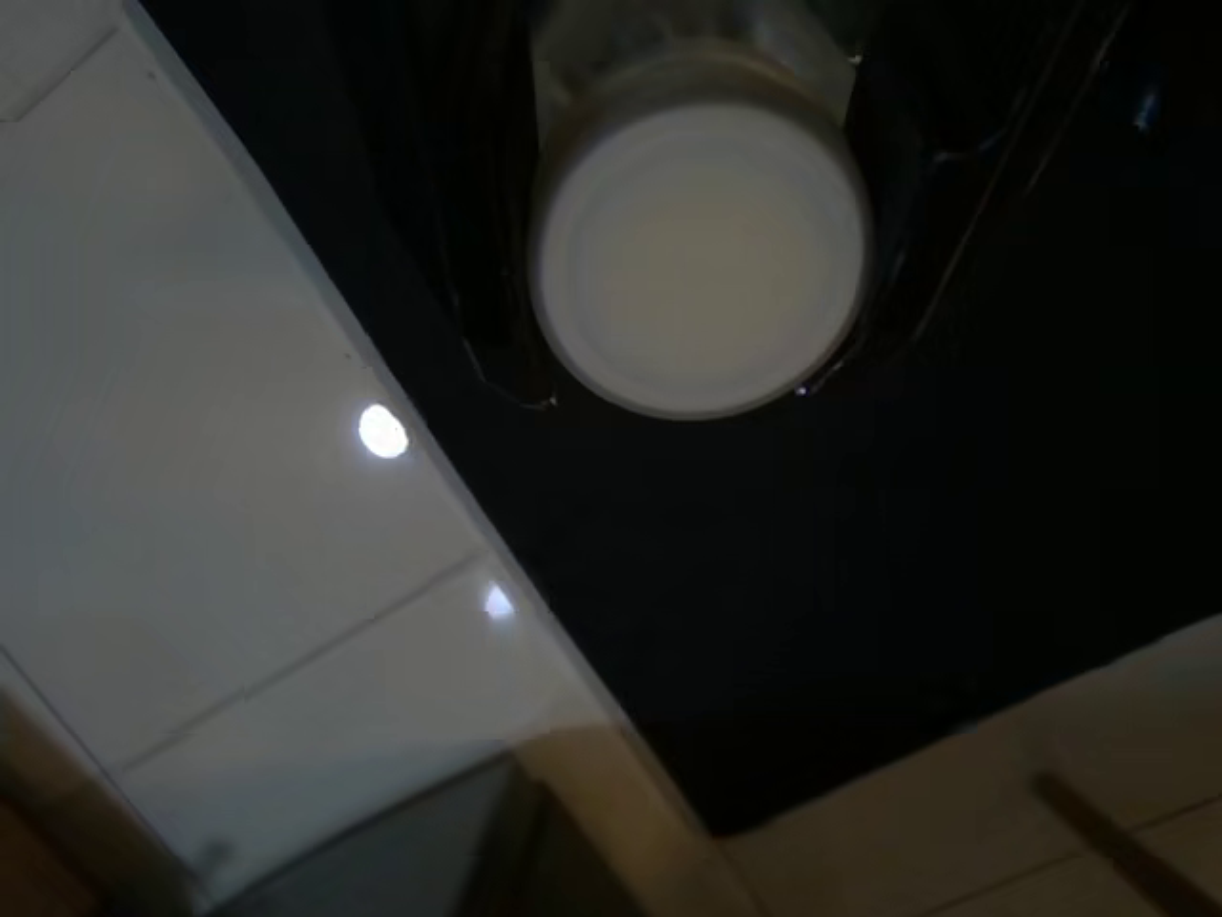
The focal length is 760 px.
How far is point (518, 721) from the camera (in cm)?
87.1
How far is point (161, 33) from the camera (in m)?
0.694
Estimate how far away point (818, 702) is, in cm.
83.2
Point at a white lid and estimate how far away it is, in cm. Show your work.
Pixel: (701, 249)
Edge pixels: (539, 260), (865, 260)
Size in pixels = 865 - 539 = 326 px
Physical size ≈ 3.1 cm
Distance from the camera = focal length × physical size / size in pixels = 760 × 3.1 / 326 = 7.2 cm
